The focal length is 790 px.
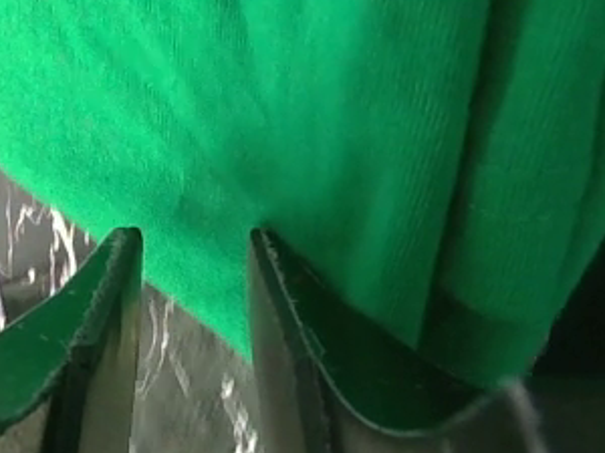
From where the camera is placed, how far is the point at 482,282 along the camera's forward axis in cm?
10.2

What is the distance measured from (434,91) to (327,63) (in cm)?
1.6

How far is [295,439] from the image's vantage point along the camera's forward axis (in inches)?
3.31

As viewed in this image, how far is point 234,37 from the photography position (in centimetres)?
11.3

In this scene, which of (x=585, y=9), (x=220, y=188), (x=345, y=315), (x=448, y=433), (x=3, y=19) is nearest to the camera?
(x=448, y=433)

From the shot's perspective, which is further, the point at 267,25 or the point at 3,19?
the point at 3,19

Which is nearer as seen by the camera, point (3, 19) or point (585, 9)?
point (585, 9)

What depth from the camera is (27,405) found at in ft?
0.215

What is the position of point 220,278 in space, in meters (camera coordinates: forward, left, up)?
(0.151, 0.016, -0.010)

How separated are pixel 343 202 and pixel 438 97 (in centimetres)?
2.4

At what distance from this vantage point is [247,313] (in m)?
0.150

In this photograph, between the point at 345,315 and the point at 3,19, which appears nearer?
the point at 345,315

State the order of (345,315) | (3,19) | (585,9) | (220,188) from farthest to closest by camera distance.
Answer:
(3,19)
(220,188)
(345,315)
(585,9)

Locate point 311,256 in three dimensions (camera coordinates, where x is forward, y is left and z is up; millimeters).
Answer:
(124, -1, -4)

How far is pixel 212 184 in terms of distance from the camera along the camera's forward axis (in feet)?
0.444

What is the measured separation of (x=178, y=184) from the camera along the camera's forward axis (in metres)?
0.141

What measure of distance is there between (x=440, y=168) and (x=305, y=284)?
2.8cm

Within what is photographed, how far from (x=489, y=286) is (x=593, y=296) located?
1.4cm

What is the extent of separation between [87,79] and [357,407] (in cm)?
9.8

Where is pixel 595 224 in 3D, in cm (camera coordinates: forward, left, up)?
(9.7, -3.4, 0.1)

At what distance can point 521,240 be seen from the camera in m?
0.096

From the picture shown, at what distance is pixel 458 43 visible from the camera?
0.283ft
